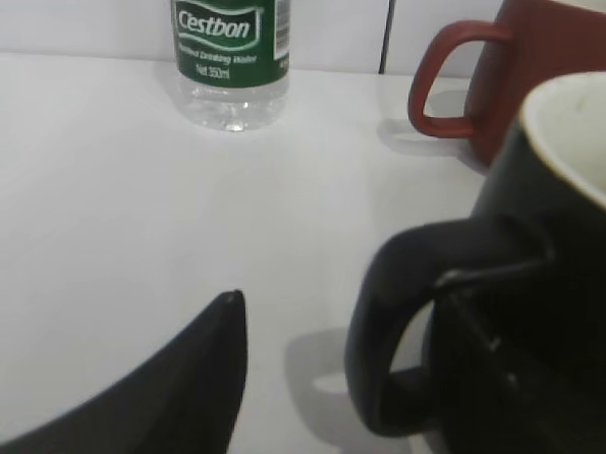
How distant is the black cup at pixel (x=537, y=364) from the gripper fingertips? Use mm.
49 millimeters.
